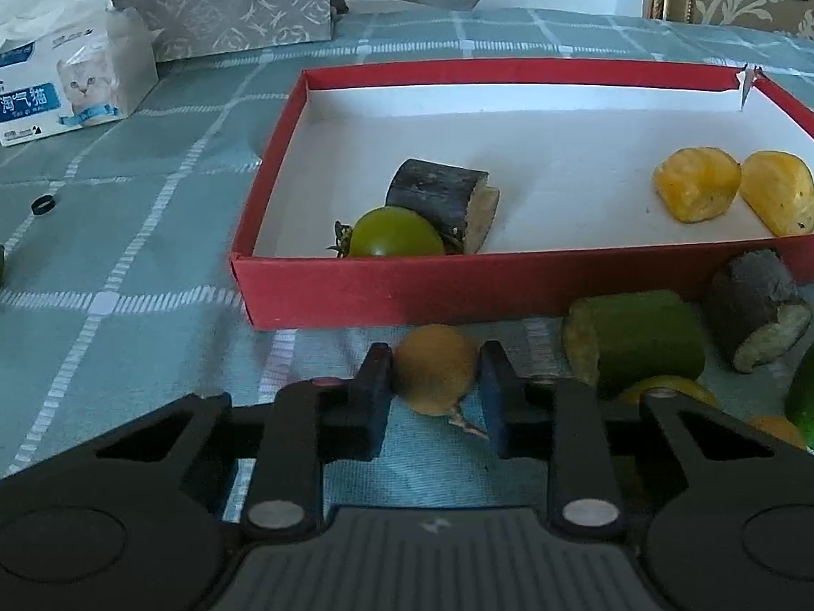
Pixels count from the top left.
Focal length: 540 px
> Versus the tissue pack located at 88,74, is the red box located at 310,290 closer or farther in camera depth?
closer
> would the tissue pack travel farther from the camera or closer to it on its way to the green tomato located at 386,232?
closer
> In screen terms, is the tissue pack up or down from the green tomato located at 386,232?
up
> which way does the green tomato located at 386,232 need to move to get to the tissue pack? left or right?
left
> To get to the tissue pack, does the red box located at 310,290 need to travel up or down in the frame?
up
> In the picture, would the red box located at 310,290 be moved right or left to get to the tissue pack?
left
